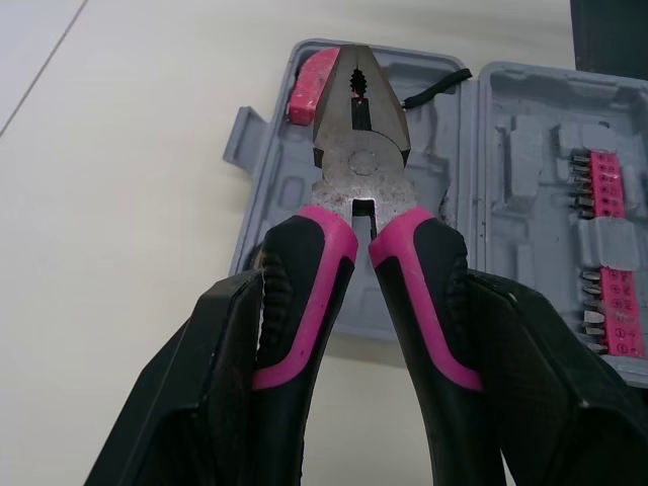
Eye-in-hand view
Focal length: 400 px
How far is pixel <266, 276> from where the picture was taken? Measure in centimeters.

8.6

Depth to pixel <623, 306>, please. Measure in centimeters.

20.3

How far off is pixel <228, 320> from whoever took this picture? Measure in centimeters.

6.4

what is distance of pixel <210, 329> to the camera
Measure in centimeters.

6.2

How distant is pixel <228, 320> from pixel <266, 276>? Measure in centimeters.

2.3

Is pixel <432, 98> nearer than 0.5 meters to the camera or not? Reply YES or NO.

YES

